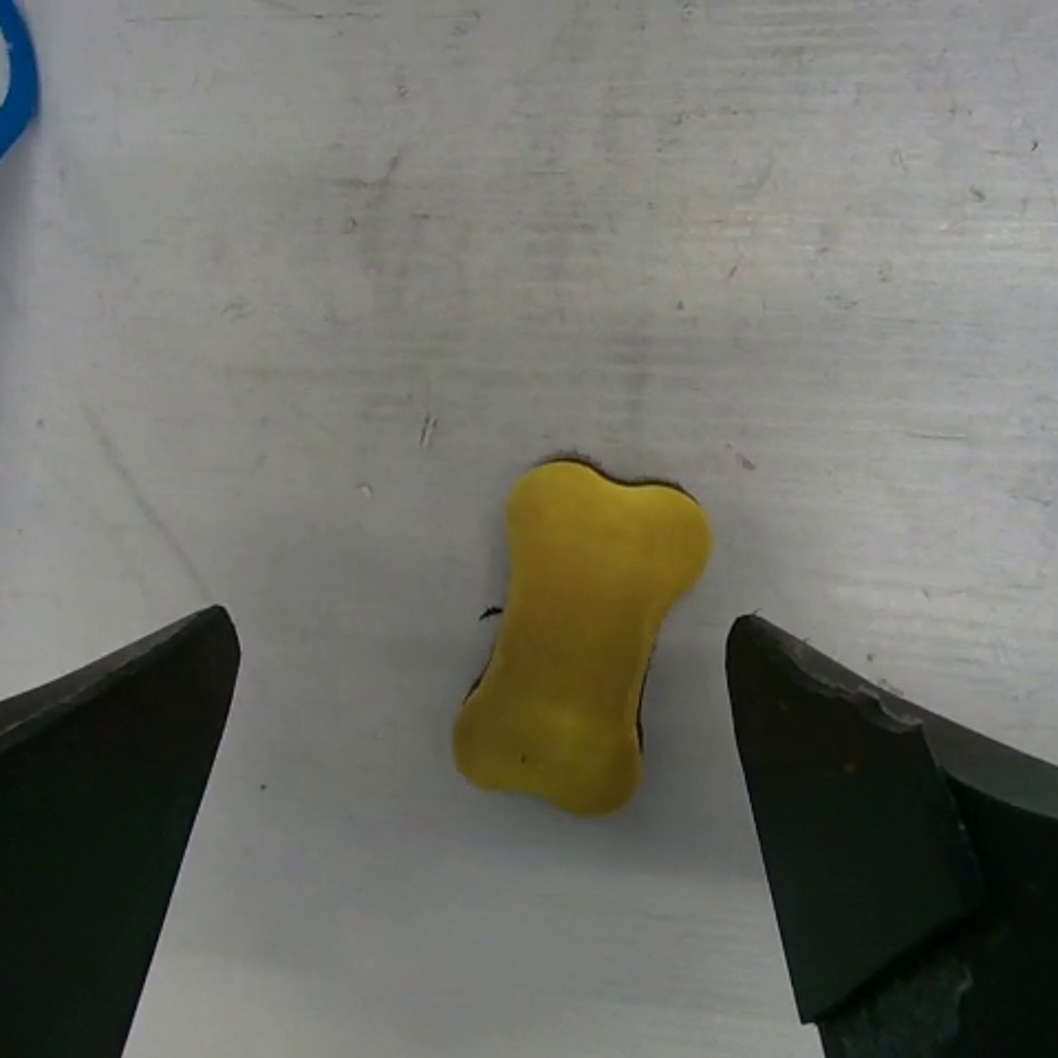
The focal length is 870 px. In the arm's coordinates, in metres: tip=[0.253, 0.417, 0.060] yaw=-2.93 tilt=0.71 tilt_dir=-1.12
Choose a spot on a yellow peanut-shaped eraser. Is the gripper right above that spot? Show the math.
Yellow peanut-shaped eraser: at (583, 640)
Going straight down, the gripper lands at: (507, 603)
Gap right in the picture: about 0.016 m
Gap up in the picture: about -0.007 m
Picture right, in the arm's axes = (cos(yaw), sin(yaw)) = (cos(-2.93), sin(-2.93)) = (-0.978, -0.210)
Picture up, in the arm's axes = (-sin(yaw), cos(yaw)) = (0.210, -0.978)
Move = gap right * picture right + gap up * picture up = 0.016 * (-0.978, -0.210) + (-0.007) * (0.210, -0.978) = (-0.017, 0.003) m
Goal = tip + move = (0.253, 0.417) + (-0.017, 0.003) = (0.236, 0.420) m
Distance to move = sqrt((-0.017)^2 + 0.003^2) = 0.017 m
Lined up (within 0.02 m)? 0.017 < 0.02, so yes
